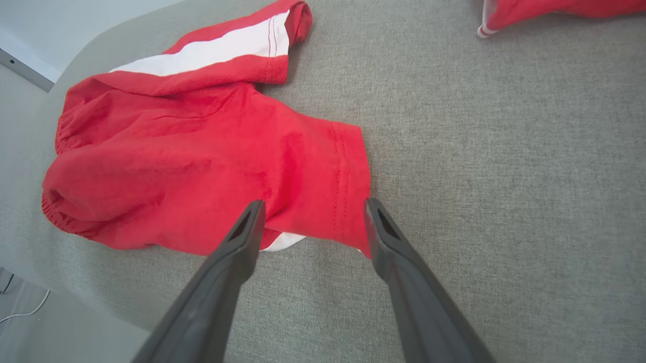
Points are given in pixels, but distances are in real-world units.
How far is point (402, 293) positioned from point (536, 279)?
0.10m

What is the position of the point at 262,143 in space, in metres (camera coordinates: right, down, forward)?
(-0.041, -0.025, 0.172)

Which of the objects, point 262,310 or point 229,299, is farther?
point 262,310

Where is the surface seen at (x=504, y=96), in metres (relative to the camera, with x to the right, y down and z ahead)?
(0.116, -0.053, 0.154)

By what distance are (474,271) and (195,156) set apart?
0.18 meters

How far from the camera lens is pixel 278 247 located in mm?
166

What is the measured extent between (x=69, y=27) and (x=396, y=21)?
968 millimetres

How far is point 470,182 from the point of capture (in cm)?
14.3

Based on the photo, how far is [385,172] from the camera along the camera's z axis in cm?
16.0

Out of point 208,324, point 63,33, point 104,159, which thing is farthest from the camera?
point 63,33

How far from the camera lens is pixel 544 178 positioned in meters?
0.13

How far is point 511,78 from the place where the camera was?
0.16 m

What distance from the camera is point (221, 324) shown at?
0.06 meters

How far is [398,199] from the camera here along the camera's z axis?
0.15m

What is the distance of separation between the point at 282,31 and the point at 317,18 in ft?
0.20

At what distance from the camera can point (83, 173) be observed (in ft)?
0.61

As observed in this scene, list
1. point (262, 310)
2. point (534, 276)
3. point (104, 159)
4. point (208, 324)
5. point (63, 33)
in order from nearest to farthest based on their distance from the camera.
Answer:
point (208, 324) → point (534, 276) → point (262, 310) → point (104, 159) → point (63, 33)

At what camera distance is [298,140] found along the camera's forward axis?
0.15 m

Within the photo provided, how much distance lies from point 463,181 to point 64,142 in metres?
0.36

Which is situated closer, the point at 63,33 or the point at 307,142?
the point at 307,142

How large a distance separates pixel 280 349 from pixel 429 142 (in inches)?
6.22

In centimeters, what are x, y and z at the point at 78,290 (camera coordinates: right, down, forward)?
(-22.9, 10.5, 22.2)

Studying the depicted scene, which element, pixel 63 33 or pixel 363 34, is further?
pixel 63 33
